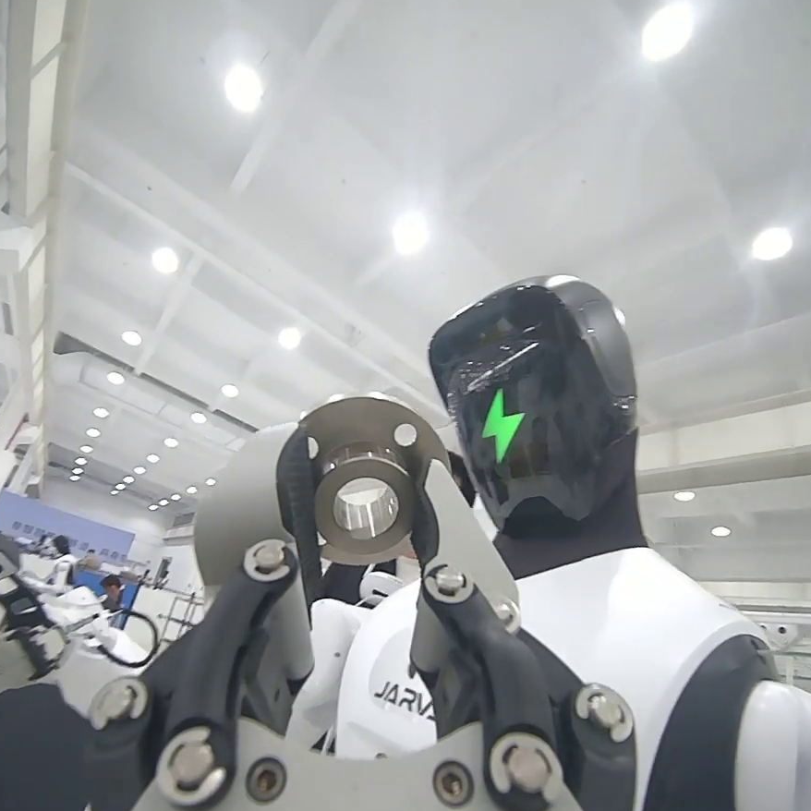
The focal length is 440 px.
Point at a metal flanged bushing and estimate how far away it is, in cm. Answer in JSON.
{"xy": [376, 448], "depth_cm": 12.8}
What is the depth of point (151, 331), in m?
6.44
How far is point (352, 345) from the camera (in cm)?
588.7
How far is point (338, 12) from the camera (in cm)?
303.9
